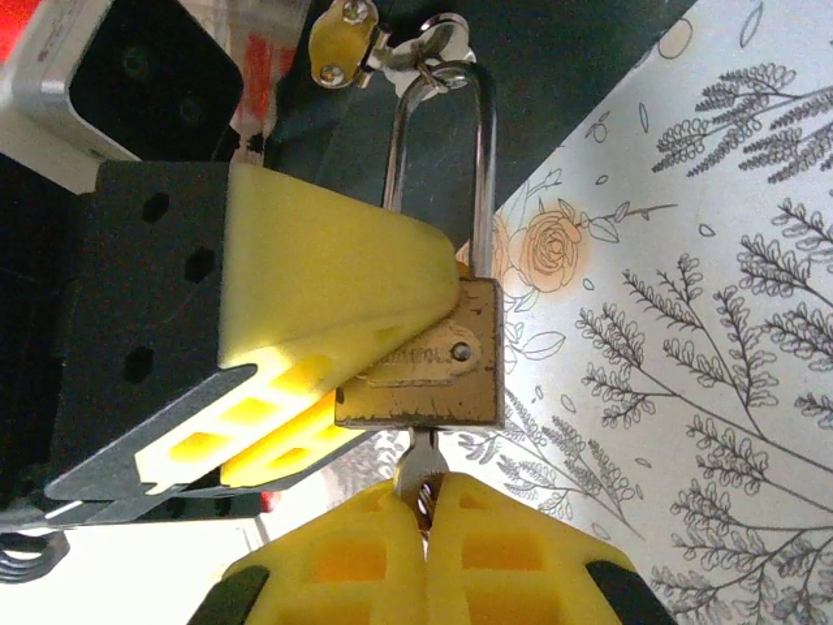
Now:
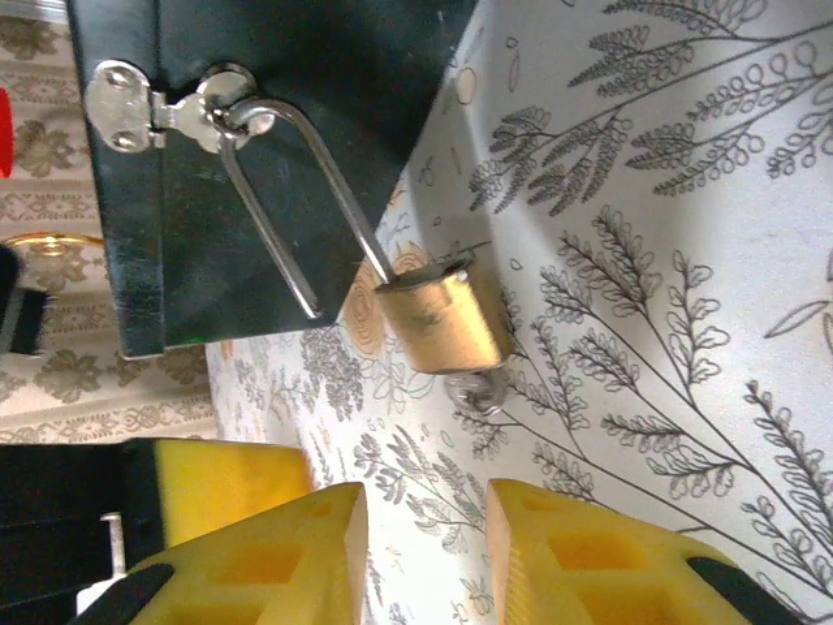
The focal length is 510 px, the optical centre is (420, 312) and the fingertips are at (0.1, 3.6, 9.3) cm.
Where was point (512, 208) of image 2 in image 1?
[714, 172]
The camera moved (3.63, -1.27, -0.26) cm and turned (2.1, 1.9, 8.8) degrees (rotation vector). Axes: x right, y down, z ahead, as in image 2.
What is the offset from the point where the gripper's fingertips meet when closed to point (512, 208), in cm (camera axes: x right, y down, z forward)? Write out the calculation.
Match in image 1: (714, 172)
Lens distortion: small
Without the rotation = (714, 172) rotated by (-2.1, -1.9, -8.8) degrees = (666, 153)
Shift in x = 666 - 512 = 154 px
Pixels from centre = 666 - 420 = 246 px
Depth = (focal length · move right - pixels from centre · move ahead) / shift = (510 · 3.63 - 246 · (-0.26)) / 154 = (1851.3 - (-63.96)) / 154 = 1915.26 / 154 = 12.4 cm
Right of the camera = (x - centre x) · depth / focal length = (512 - 420) · 12.4 / 510 = 2.2 cm
Down from the camera = (y - centre y) · depth / focal length = (208 - 312) · 12.4 / 510 = -2.5 cm
Offset = (right, down, depth) - fingertips = (2.2, -2.5, 12.4) - (0.1, 3.6, 9.3) = (2.1, -6.1, 3.1) cm
Would closing now pinch that exact spot? no
